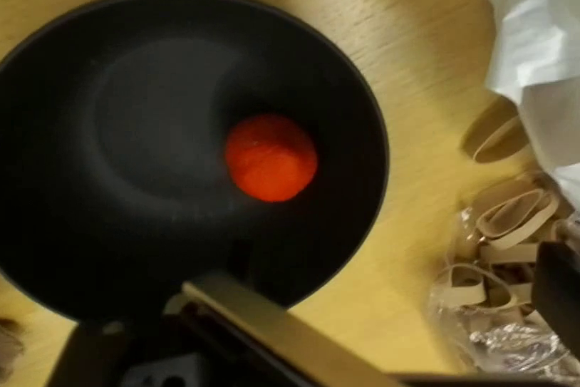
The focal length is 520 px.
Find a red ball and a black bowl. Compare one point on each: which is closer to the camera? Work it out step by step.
Red ball: pixel (271, 159), depth: about 23.9 cm
Black bowl: pixel (152, 132), depth: about 26.3 cm
Compare the depths: 23.9 < 26.3
Closer: red ball
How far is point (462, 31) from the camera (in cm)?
27.2
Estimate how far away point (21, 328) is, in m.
0.322
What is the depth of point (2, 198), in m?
0.219
